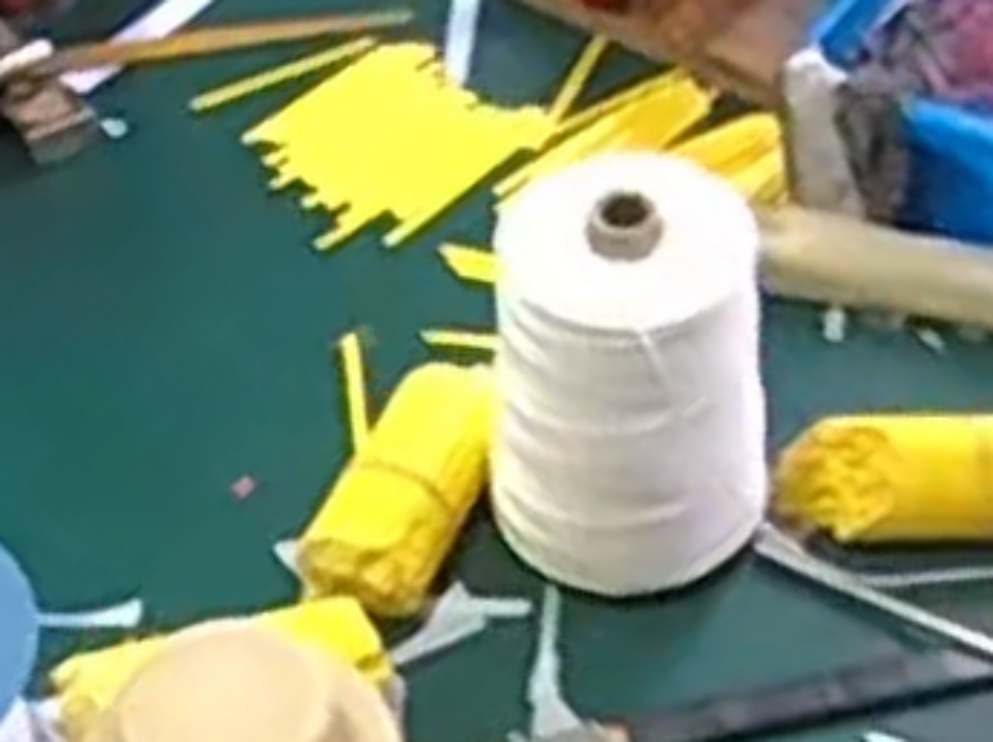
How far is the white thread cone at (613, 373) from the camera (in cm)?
90.2
